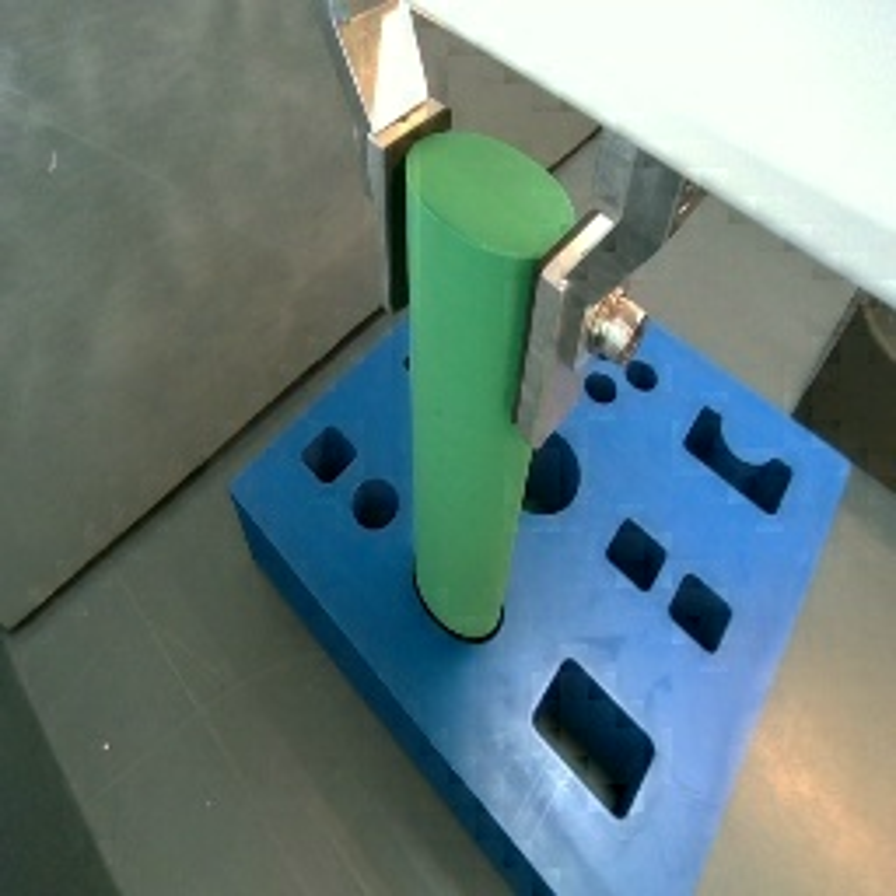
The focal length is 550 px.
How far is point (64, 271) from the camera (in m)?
0.284
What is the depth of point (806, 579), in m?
0.255
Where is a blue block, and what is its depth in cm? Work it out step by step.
Position in the image: (600, 740)
Opposite edges: (403, 740), (764, 404)
Span in pixels = sqrt((764 - 403)^2 + (740 - 404)^2) = 493 px
Actual span: about 23.8 cm
Depth = focal length * actual span / span in pixels = 550 * 23.8 / 493 = 26.6 cm
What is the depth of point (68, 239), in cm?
28.5
